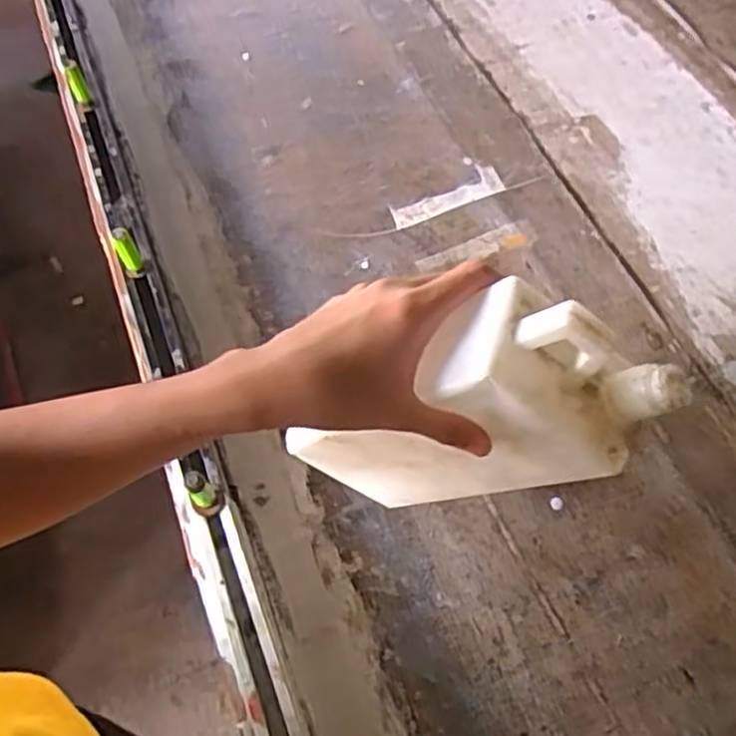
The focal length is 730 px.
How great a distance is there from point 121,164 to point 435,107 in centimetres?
30.5

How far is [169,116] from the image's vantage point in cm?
73.8

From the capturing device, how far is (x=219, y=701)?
1204 millimetres

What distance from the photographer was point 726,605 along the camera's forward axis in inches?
18.55

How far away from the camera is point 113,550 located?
135.5 centimetres

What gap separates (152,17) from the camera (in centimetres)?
80.9

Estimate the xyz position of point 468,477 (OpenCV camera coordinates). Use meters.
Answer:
(0.056, 0.061, 0.407)

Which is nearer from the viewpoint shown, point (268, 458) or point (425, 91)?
point (268, 458)

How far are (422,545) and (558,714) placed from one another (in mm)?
133

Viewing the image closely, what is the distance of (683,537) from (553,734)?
6.16 inches

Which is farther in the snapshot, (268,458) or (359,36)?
(359,36)

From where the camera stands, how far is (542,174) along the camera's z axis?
66.5cm

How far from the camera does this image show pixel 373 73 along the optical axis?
2.447ft

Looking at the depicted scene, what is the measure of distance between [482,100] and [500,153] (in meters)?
0.071

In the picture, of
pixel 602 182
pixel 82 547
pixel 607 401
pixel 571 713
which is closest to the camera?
pixel 607 401

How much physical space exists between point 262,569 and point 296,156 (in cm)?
38.5

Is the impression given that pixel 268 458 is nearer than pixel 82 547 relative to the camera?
Yes

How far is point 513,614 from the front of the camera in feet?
1.565

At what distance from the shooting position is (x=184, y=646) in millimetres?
1251

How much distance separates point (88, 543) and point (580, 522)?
1.101m

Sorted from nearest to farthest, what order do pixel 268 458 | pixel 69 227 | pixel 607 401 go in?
pixel 607 401 → pixel 268 458 → pixel 69 227

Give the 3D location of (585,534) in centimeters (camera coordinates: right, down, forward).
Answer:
(15.0, 11.4, 50.1)

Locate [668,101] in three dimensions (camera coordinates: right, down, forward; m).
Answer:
(0.289, -0.257, 0.702)
